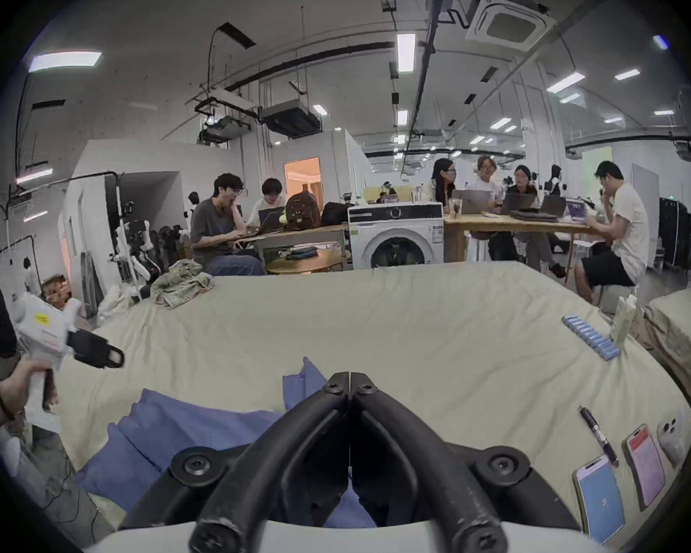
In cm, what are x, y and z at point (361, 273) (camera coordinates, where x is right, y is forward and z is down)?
(7.0, 99.0, -1.6)

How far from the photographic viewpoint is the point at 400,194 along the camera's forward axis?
257.40 inches

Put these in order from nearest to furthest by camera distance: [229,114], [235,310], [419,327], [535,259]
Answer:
[419,327] < [235,310] < [535,259] < [229,114]

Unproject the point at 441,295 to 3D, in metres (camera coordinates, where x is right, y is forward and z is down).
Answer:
(0.304, 0.660, 0.059)

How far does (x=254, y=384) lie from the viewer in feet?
1.222

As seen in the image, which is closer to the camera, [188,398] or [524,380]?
[524,380]

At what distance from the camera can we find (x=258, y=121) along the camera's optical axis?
15.287ft

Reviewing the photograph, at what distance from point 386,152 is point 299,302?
775.2 centimetres

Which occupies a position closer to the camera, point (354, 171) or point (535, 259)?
point (535, 259)

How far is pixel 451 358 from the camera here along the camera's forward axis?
1.257 ft

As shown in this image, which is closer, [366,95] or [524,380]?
[524,380]

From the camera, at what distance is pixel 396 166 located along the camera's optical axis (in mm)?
6984

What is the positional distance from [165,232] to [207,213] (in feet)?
11.947

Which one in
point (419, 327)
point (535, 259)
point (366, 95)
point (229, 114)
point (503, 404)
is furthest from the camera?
point (366, 95)

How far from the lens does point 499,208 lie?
57.30 inches

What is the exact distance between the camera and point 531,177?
5.014 ft

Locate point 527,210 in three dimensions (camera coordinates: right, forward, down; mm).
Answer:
(1293, 1173, -474)

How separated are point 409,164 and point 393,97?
7.909 feet

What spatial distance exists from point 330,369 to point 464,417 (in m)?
0.257

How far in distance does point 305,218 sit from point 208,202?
35.14 inches

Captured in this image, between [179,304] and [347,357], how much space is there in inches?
32.04

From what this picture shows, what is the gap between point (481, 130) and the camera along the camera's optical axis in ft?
18.278

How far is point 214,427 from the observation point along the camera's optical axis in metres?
0.258
